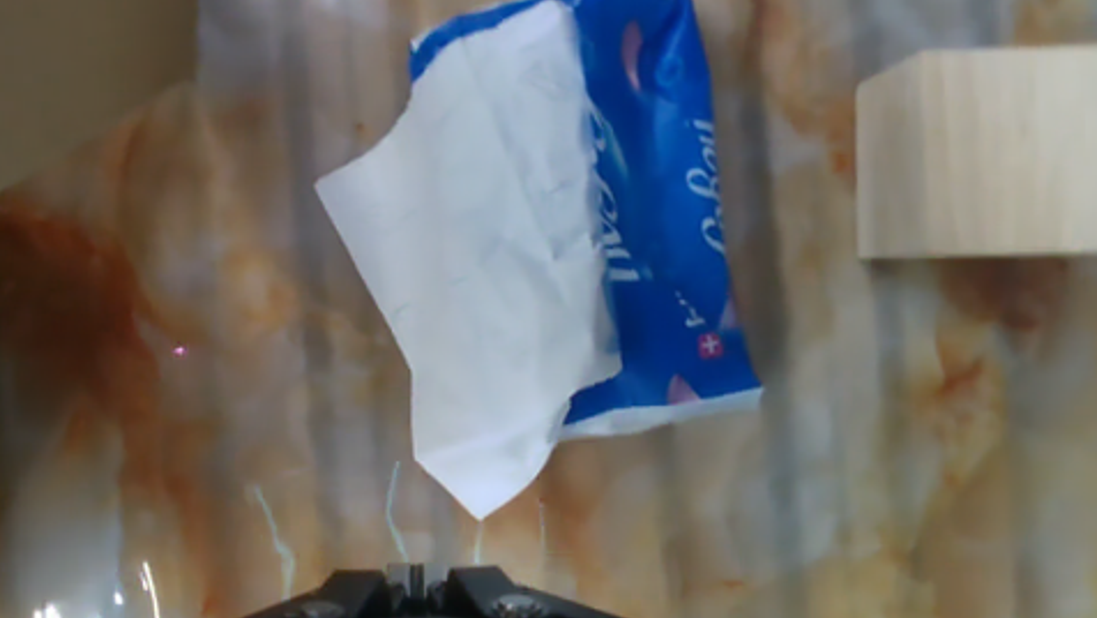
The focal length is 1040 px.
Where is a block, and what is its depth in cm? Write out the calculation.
Position in the image: (994, 127)
Edges: (991, 49), (996, 255)
Size in pixels = sqrt((996 - 991)^2 + (255 - 49)^2) = 206 px
Physical size ≈ 5.9 cm
Distance = focal length * physical size / size in pixels = 1040 * 5.9 / 206 = 29.8 cm
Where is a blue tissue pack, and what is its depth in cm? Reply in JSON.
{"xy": [687, 377], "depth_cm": 31.9}
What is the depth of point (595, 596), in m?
0.366
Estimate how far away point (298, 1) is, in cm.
37.3
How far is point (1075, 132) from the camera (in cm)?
30.2
